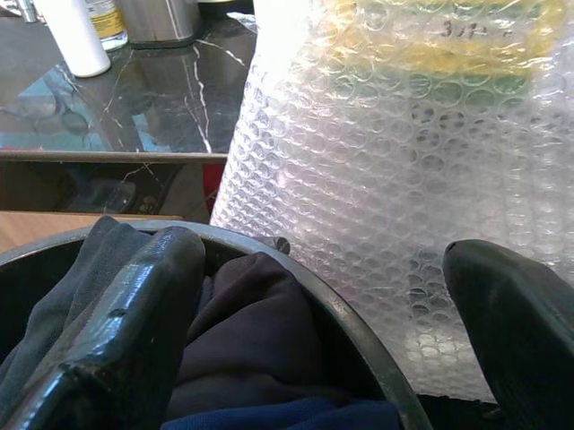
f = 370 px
### closer one? the spot at pixel [202, 309] / the spot at pixel [224, 84]
It's the spot at pixel [202, 309].

### closer one? the spot at pixel [157, 399] / the spot at pixel [100, 22]
It's the spot at pixel [157, 399].

### closer one? the spot at pixel [311, 95] / the spot at pixel [226, 270]
It's the spot at pixel [311, 95].

### From the camera, how far is the spot at pixel [143, 237] (cm)? Roughly is fine.
Approximately 18cm.

